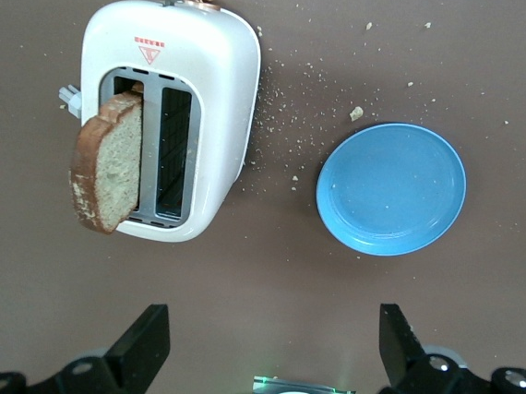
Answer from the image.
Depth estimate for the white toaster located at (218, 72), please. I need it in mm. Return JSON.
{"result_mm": 293}
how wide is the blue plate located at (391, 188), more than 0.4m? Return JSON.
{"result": false}
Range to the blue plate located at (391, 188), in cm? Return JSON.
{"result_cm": 49.6}
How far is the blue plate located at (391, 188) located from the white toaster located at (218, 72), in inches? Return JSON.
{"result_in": 11.8}
